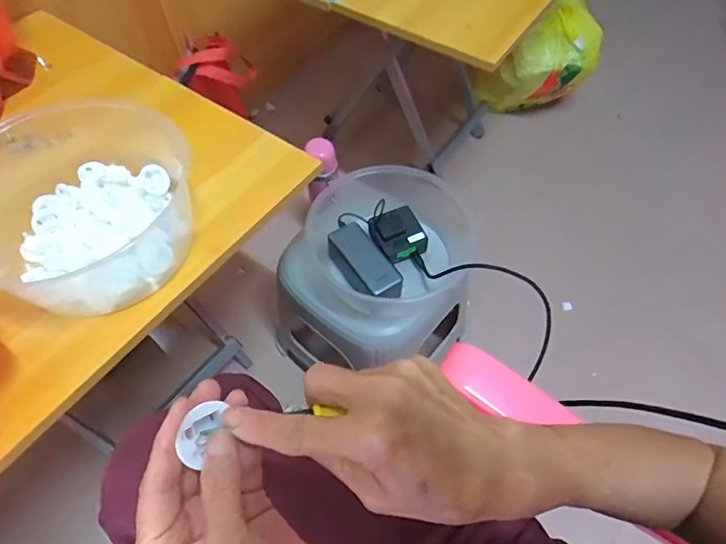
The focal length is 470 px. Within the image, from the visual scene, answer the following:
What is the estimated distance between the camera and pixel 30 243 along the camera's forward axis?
0.49 m

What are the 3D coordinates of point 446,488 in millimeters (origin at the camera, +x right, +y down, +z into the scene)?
(39, 101, 217)

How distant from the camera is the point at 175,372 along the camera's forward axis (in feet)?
3.39

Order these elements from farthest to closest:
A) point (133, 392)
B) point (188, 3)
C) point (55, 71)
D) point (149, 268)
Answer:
point (188, 3)
point (133, 392)
point (55, 71)
point (149, 268)

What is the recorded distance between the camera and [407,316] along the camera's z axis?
690 mm

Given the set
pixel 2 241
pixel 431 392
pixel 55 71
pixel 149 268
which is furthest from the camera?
pixel 55 71

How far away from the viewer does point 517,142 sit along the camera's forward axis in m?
1.39

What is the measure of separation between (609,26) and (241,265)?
2.38 m

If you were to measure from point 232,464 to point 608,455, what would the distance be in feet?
0.72

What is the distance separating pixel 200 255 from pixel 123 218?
89 mm

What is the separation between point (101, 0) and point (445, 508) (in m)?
1.14

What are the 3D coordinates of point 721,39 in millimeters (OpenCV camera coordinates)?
(1215, -790, 1583)

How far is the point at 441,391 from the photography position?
9.49 inches

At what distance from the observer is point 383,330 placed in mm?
683

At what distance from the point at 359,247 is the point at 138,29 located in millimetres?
756

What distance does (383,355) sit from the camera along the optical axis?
674mm

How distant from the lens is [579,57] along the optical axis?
112.2 cm

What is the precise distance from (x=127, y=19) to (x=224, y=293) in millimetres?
617

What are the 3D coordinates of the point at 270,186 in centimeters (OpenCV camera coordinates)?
(-11.2, -10.3, 56.3)

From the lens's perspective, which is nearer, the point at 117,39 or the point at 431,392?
the point at 431,392

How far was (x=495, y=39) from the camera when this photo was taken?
0.70m

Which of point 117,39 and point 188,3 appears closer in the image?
point 117,39

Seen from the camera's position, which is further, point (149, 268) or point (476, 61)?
point (476, 61)
